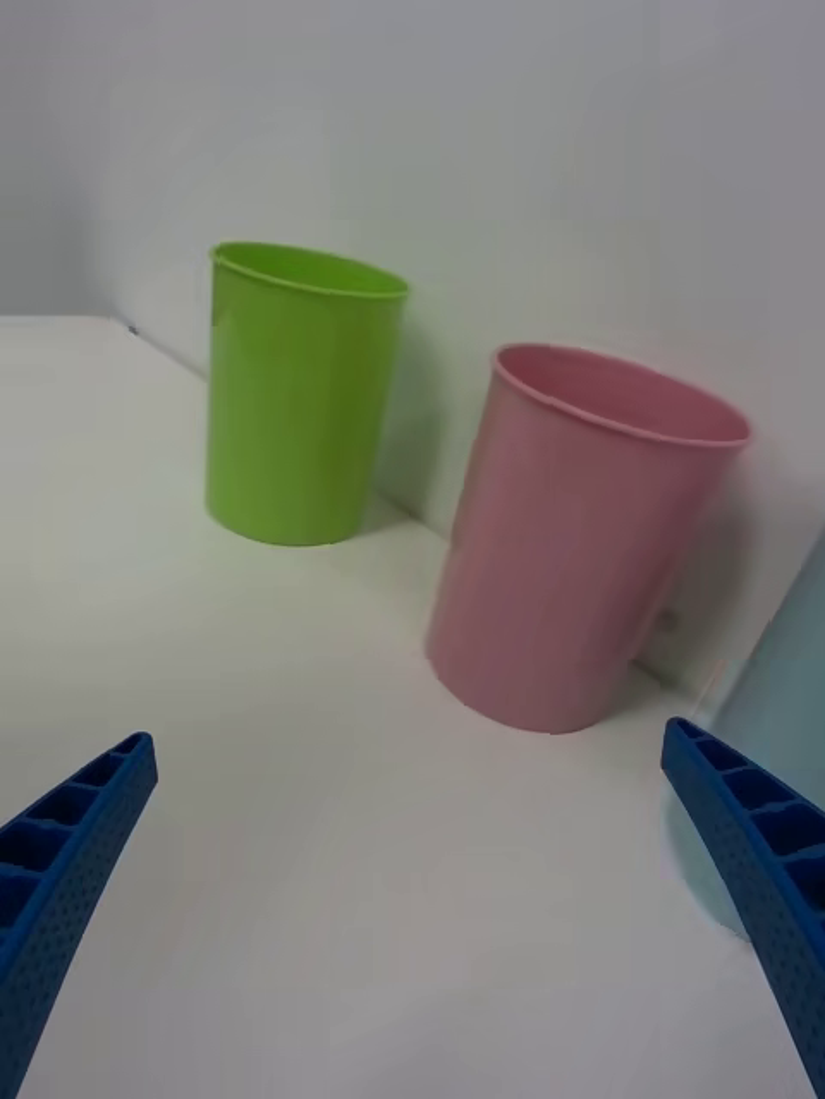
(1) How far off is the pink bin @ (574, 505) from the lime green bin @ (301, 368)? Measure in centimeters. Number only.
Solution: 24.7
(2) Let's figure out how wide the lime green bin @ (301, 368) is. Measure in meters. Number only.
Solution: 0.142
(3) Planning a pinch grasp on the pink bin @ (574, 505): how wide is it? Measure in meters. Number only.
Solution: 0.138
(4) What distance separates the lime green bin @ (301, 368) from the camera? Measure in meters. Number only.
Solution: 0.508
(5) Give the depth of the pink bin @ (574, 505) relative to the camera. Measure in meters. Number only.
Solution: 0.372
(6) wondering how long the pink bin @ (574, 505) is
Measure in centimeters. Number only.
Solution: 26.6
